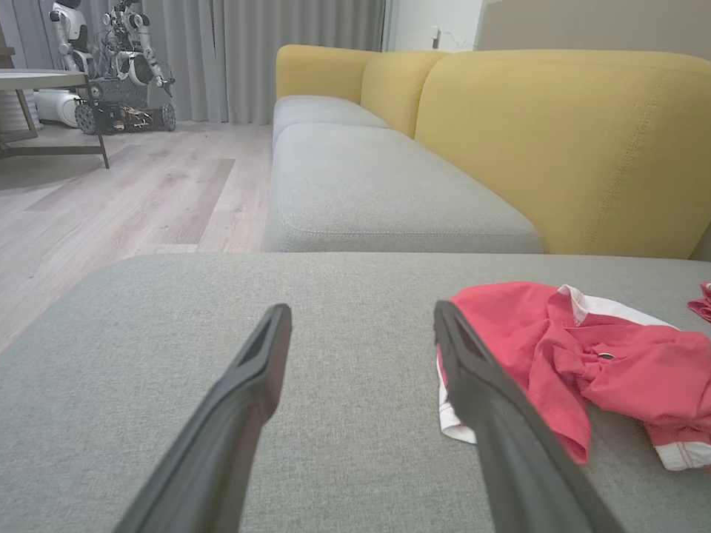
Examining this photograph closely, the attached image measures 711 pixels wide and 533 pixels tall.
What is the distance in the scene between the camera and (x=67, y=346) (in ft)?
1.033

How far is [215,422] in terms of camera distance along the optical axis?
0.066 meters

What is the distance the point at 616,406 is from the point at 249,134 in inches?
129.34

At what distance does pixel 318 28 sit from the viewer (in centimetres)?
329.1

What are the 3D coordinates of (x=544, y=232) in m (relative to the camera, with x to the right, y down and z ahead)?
(0.425, -0.076, 0.802)

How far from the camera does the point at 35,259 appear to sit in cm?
111.6

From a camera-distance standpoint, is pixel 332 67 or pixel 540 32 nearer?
pixel 540 32

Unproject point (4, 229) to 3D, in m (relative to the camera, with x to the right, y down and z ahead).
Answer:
(-1.266, -0.134, 1.273)

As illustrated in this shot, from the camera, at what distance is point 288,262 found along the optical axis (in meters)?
0.470

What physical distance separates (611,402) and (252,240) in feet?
4.133

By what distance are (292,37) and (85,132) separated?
1.893 metres

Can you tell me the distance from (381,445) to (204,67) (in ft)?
12.578

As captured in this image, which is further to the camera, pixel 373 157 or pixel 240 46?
pixel 240 46

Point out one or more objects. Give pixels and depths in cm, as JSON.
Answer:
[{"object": "yellow backrest", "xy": [583, 141], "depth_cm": 71.1}, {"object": "garment", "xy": [596, 363], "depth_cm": 25.8}]

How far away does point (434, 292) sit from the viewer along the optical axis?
40.8 cm

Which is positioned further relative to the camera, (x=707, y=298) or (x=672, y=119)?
(x=672, y=119)

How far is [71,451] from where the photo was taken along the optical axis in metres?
0.226

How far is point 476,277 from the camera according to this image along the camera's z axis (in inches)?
17.75
